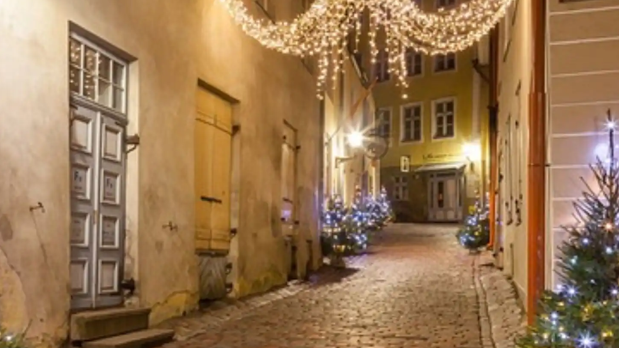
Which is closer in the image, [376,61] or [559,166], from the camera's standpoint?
[559,166]

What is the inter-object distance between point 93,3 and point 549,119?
433 cm

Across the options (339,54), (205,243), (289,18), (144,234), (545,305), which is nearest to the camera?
(545,305)

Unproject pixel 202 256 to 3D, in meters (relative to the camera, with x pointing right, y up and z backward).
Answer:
(-1.41, -1.10, -10.54)

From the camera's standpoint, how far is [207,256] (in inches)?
421

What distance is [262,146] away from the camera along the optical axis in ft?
42.1

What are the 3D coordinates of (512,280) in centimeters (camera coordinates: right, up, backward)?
(292, -153, -1138)

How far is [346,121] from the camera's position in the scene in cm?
2573

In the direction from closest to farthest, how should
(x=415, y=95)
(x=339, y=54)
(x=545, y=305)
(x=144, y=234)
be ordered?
(x=545, y=305) → (x=144, y=234) → (x=339, y=54) → (x=415, y=95)

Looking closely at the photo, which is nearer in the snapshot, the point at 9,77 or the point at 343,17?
the point at 9,77

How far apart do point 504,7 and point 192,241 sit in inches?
218

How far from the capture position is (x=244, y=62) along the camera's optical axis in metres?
11.9

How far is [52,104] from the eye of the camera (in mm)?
6904

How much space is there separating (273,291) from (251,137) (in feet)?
8.30

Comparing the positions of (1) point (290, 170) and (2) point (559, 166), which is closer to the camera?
(2) point (559, 166)

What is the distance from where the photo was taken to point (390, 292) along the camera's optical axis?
12.8 m

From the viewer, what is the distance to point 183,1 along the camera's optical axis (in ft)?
31.4

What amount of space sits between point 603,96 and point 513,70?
14.7ft

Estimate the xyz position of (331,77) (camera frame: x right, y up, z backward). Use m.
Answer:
(0.60, 2.61, -21.33)

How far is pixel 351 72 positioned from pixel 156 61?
1914 centimetres

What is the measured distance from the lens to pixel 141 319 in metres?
8.15

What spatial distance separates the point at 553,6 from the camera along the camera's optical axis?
6.20 metres

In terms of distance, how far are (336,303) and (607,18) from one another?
6.41m
